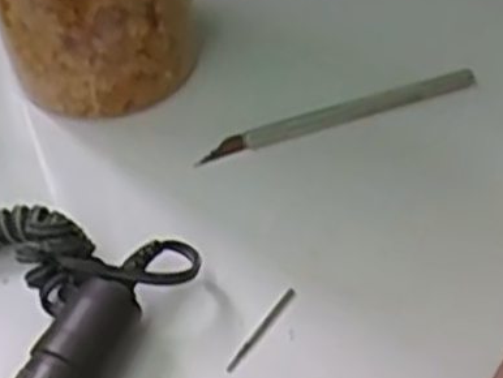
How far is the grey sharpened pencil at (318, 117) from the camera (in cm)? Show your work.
Edge pixels: (208, 152), (474, 76)
Actual span across the line of sight ≈ 12.8 cm
Apparent span = √((474 − 208)² + (152 − 76)²) = 277 px
Focal length ≈ 910 px
Depth = focal length × actual span ÷ apparent span = 910 × 12.8 ÷ 277 = 42.1 cm
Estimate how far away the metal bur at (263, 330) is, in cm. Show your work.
Edge pixels: (293, 289), (226, 372)
Actual span across the line of sight ≈ 4.2 cm
Apparent span = √((293 − 226)² + (372 − 289)²) = 107 px
Depth = focal length × actual span ÷ apparent span = 910 × 4.2 ÷ 107 = 35.7 cm
